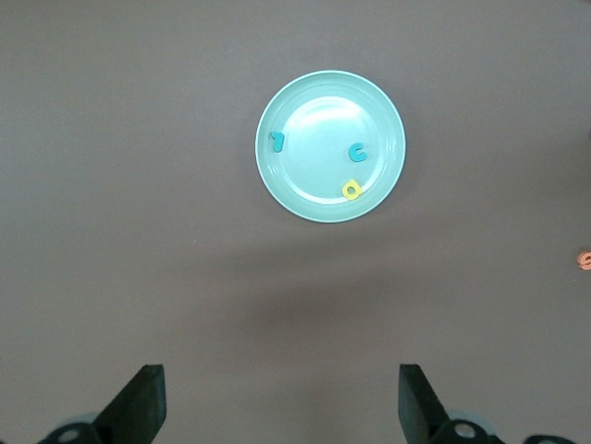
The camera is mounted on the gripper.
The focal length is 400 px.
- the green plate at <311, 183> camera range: 21.6 inches.
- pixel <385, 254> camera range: 22.4 inches.
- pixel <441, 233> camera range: 22.1 inches.
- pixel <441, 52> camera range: 20.5 inches.
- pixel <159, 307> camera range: 23.3 inches.
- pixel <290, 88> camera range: 20.3 inches.
